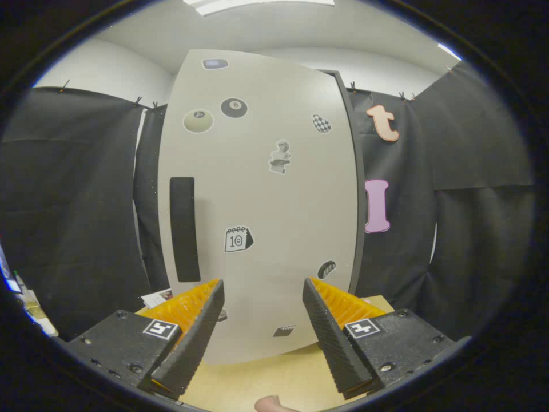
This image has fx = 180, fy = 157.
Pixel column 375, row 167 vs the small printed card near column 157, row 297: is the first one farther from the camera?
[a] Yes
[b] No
a
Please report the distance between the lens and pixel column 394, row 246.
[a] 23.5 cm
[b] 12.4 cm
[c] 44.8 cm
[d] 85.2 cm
d
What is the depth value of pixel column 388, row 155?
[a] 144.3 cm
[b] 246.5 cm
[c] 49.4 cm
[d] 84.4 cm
d
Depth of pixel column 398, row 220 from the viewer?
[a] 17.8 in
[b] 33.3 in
b
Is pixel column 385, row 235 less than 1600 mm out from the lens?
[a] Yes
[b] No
a
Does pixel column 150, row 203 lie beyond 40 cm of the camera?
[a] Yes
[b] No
a
